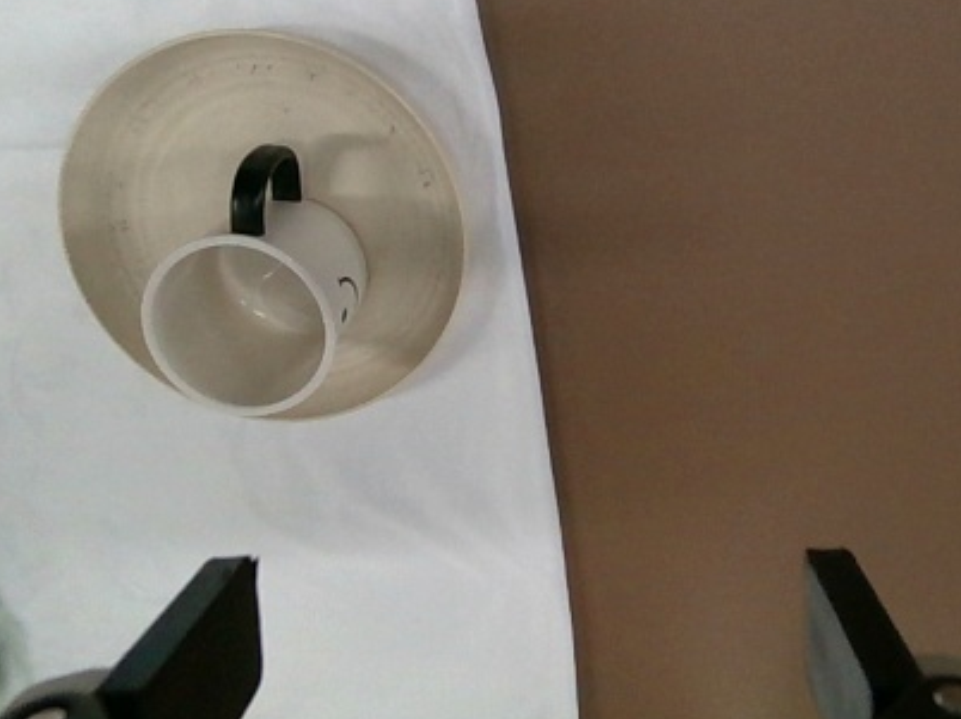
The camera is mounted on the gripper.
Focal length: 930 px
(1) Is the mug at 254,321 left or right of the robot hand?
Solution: left
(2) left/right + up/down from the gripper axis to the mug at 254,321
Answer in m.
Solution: 0.185 m left, 0.036 m down
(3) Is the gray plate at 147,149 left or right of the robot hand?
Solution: left
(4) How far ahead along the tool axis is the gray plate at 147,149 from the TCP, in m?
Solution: 0.359 m
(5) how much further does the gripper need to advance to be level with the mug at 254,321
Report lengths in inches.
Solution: 14.9 in
